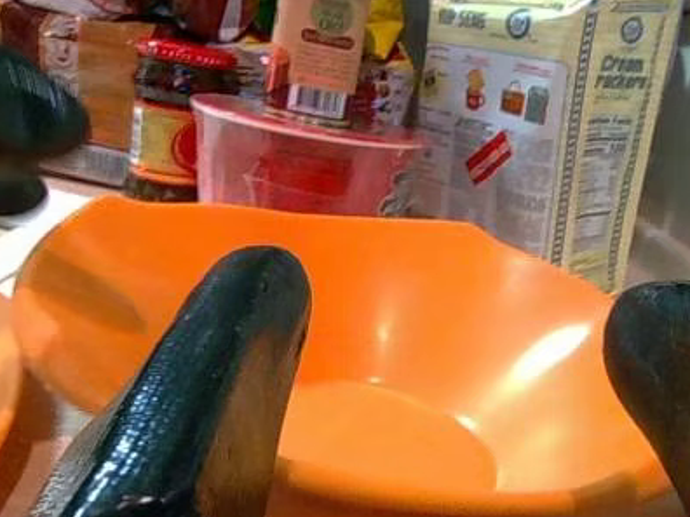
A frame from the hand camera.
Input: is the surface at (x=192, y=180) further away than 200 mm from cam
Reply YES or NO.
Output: YES.
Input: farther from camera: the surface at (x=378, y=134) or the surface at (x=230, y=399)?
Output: I'd go with the surface at (x=378, y=134).
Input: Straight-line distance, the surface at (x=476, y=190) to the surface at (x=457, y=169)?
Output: 21 mm or so.
